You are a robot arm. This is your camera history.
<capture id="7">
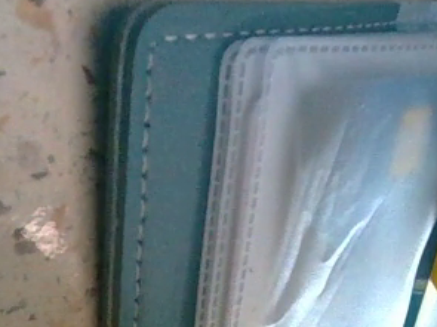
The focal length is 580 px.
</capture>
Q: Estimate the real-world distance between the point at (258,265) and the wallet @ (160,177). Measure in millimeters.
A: about 23 mm
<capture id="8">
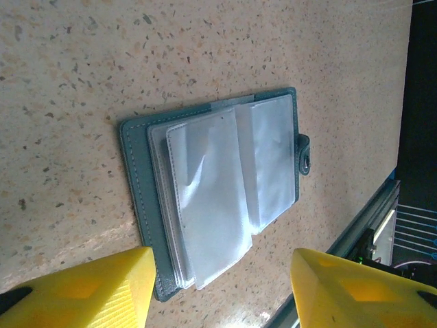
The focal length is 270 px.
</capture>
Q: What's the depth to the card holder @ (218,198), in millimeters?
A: about 154 mm
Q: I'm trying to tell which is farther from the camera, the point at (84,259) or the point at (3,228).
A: the point at (84,259)
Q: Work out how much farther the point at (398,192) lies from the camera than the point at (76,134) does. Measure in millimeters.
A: about 497 mm
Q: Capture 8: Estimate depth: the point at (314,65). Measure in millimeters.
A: about 251 mm
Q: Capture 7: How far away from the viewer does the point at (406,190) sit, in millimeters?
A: about 109 mm
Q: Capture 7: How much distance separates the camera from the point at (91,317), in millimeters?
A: about 73 mm
